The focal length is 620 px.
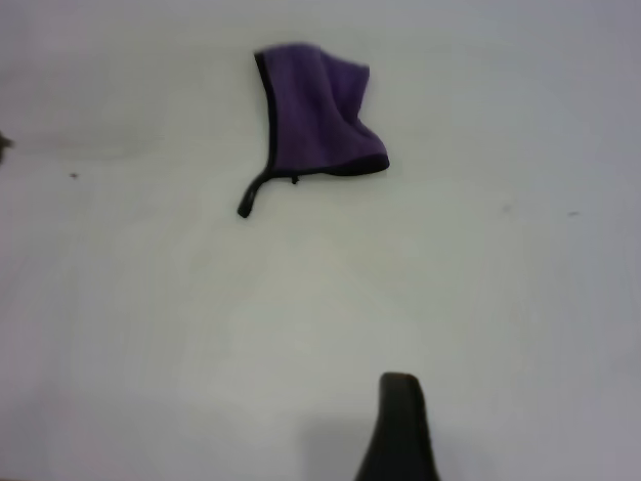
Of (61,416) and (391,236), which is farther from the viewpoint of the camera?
(391,236)

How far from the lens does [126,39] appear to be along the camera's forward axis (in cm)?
57.5

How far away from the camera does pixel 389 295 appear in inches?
20.34

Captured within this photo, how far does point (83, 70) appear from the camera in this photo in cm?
56.2

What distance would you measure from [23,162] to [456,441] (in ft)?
1.388

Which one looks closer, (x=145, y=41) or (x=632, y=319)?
(x=632, y=319)

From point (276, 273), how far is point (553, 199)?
252mm

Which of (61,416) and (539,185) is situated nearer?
(61,416)

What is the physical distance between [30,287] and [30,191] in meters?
0.082

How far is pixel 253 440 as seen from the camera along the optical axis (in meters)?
0.476

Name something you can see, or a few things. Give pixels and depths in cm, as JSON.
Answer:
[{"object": "rag", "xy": [315, 118], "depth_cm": 54.6}]

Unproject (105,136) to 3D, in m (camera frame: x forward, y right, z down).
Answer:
(0.543, -0.186, -0.090)

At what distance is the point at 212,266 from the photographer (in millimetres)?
514

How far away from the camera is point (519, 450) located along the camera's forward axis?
487 millimetres

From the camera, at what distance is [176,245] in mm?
517

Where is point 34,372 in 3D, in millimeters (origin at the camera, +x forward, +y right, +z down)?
(480, -220, 101)

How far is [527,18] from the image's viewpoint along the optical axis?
61.1cm

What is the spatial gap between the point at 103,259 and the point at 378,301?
22.7 cm
